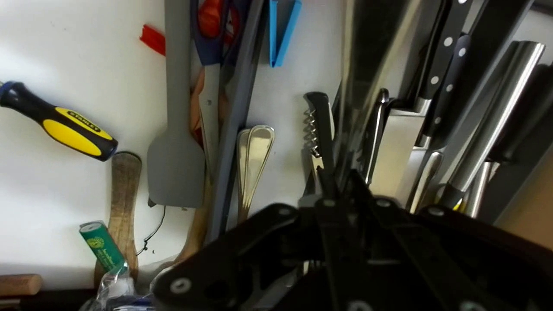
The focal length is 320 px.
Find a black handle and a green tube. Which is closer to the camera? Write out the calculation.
Black handle: at (442, 98), depth ~ 30.0 cm
Green tube: at (93, 230), depth ~ 33.2 cm
Depths: 30.0 < 33.2
Answer: black handle
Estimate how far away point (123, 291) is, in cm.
34.7
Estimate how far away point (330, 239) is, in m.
0.097
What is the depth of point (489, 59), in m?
0.275
